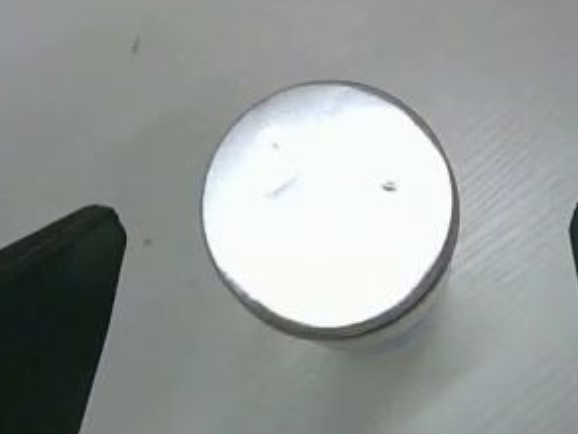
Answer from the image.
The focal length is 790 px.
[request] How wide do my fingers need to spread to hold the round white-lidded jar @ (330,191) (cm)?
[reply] Roughly 5.8 cm.
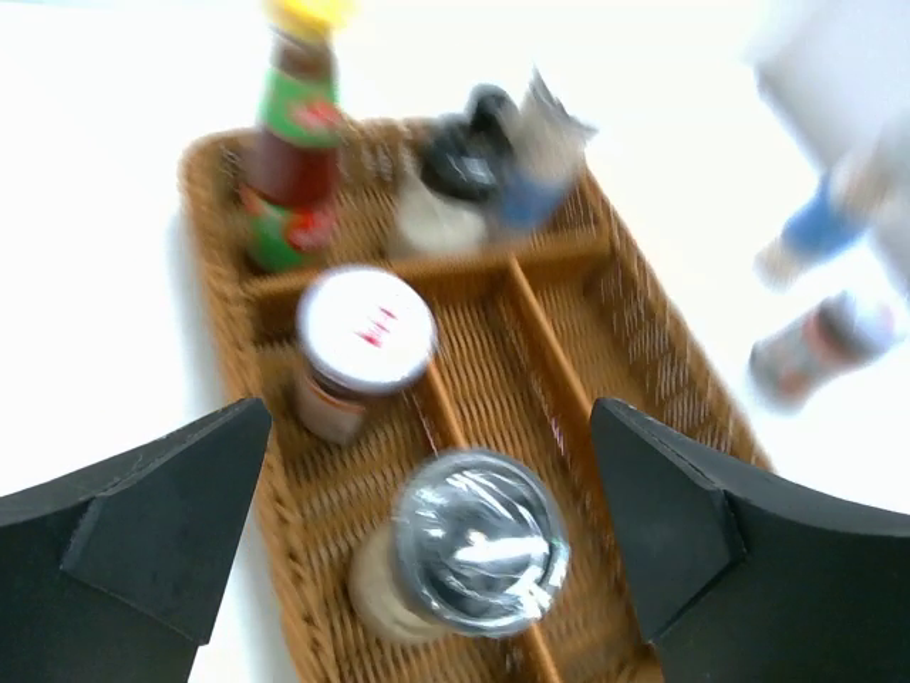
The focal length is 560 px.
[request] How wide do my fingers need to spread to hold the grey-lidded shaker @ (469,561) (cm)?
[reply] Roughly 6.0 cm.
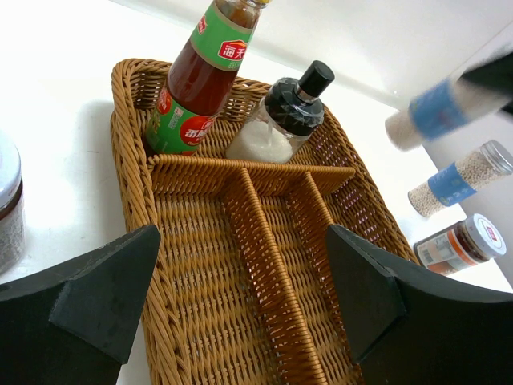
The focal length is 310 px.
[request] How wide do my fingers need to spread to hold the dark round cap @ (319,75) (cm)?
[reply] Roughly 3.0 cm.
